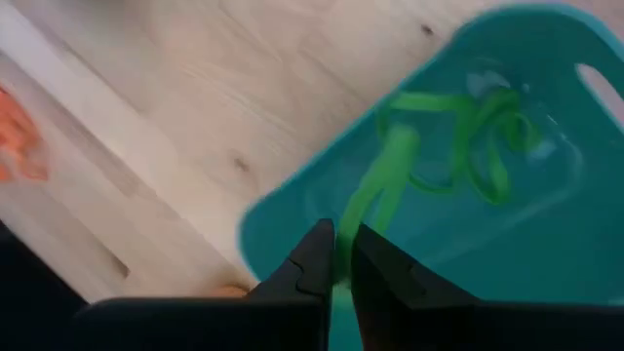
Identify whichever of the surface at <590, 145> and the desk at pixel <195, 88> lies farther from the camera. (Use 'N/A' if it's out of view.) the desk at pixel <195, 88>
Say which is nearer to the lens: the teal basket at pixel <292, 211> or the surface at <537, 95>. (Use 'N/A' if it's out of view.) the surface at <537, 95>
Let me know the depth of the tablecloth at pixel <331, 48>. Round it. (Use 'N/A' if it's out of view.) N/A
